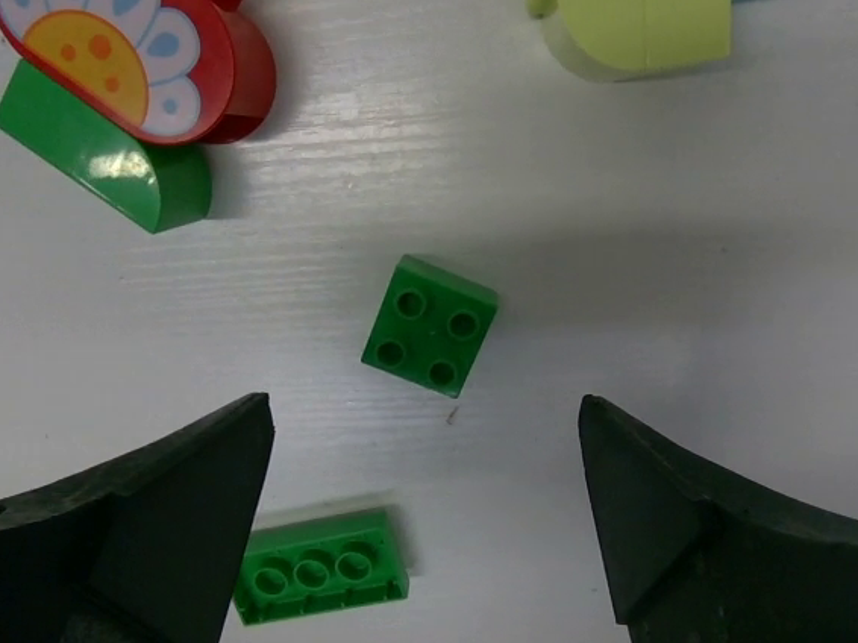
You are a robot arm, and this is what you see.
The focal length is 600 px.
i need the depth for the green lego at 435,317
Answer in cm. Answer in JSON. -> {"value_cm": 17.2}
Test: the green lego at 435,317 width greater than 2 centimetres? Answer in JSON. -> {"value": true}
